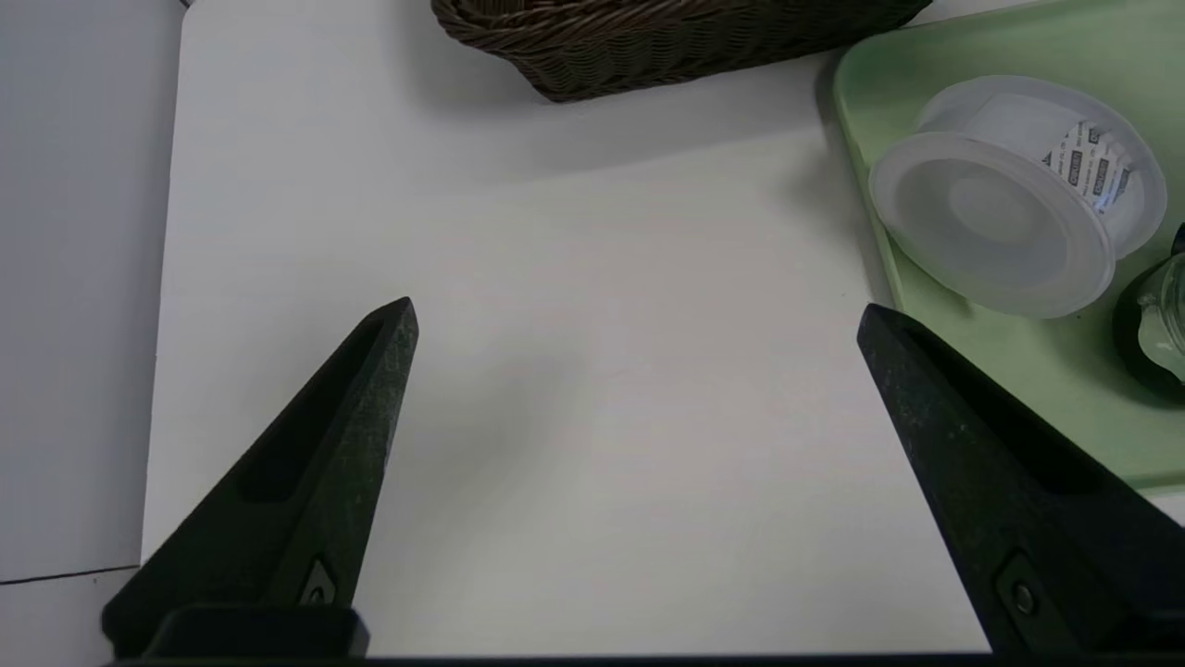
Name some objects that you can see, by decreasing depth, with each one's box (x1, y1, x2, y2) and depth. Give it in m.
1. green tray: [835, 0, 1185, 489]; 0.333 m
2. brown wicker basket: [431, 0, 930, 102]; 0.298 m
3. clear glass jar: [1136, 255, 1185, 385]; 0.255 m

